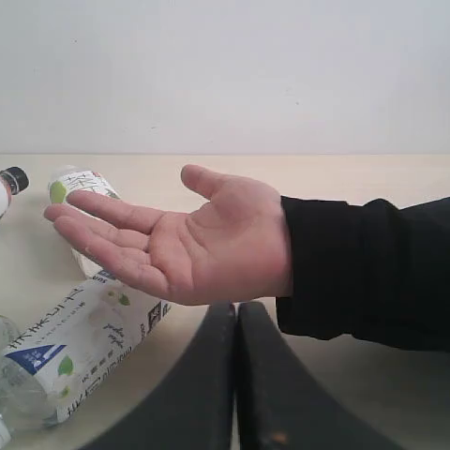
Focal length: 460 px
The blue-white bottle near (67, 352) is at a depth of 297 millimeters.
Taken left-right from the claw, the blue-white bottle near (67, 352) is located 104 millimeters left.
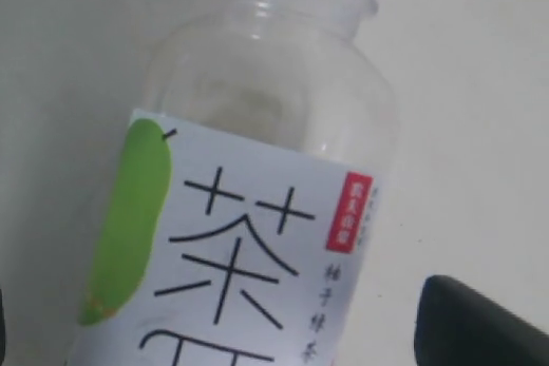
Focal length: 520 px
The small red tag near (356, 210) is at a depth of 107 millimeters.
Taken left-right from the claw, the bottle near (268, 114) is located 13 millimeters right.
